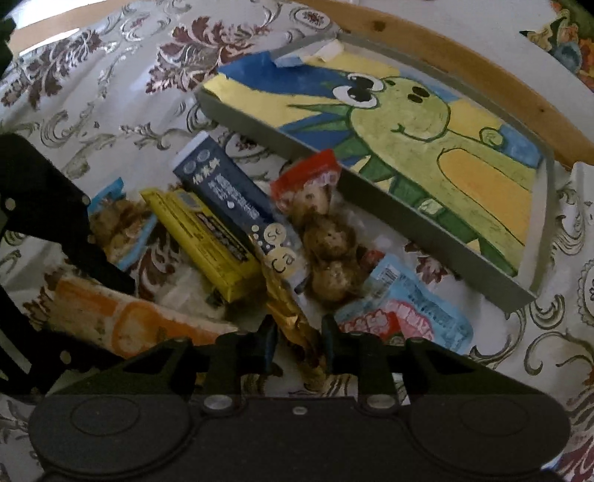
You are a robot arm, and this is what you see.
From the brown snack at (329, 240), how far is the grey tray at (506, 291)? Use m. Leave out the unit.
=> 0.132
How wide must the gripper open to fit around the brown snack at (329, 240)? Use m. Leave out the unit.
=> 0.035
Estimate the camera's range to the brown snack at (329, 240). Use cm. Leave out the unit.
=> 17.6
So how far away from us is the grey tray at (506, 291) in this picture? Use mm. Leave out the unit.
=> 154
